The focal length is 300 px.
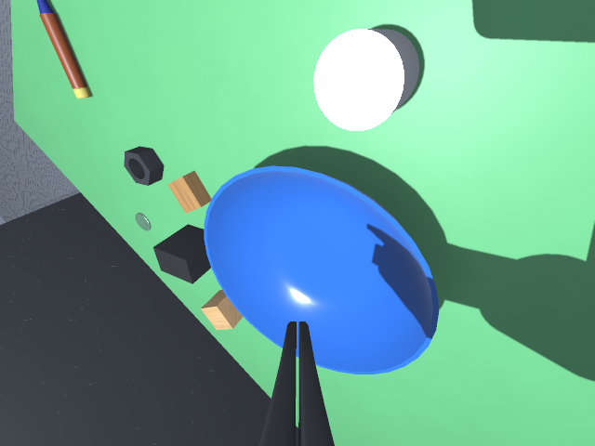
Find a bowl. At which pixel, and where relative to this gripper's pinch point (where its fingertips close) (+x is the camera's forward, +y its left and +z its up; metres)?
(322, 268), offset (0.124, -0.021, 0.005)

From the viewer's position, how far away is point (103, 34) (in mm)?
243

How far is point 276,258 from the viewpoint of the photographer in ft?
0.89

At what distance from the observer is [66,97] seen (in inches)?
12.14

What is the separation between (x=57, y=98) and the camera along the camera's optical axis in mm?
318

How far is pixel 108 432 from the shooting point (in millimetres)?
548

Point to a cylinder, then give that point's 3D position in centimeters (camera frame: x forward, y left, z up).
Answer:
(365, 77), at (13.0, -3.0, 6.4)

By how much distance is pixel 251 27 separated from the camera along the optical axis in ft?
0.60

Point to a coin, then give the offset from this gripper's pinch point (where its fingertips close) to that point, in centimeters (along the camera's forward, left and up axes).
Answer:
(142,221), offset (22.9, 18.6, 4.5)

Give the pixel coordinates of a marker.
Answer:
(63, 49)

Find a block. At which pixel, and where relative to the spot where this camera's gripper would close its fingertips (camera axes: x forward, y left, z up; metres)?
(190,191), offset (0.139, 0.096, 0.071)

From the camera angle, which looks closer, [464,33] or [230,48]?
[464,33]

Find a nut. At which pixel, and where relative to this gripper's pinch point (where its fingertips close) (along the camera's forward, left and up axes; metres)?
(148, 163), offset (0.150, 0.139, 0.099)

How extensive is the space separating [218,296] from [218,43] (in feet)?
0.82

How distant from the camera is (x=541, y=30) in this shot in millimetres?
127

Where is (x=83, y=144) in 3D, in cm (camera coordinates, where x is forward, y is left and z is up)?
(33.8, 24.4, 9.0)

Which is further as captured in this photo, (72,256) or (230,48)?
(72,256)

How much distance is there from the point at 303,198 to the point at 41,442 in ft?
2.09

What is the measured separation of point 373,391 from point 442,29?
0.32 metres

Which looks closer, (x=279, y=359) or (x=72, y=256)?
(x=279, y=359)

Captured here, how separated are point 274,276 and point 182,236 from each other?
10.4 centimetres

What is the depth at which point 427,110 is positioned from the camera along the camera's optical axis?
161 mm

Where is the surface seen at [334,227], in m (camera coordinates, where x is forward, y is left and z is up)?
(0.224, -0.028, -0.003)
